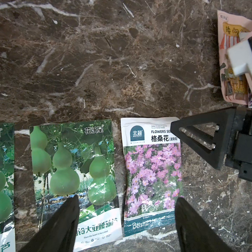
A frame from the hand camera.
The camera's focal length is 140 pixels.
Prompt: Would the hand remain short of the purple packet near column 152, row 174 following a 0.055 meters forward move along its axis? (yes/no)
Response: Yes

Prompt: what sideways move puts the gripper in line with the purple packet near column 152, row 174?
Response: From here, 1.8 inches to the right.

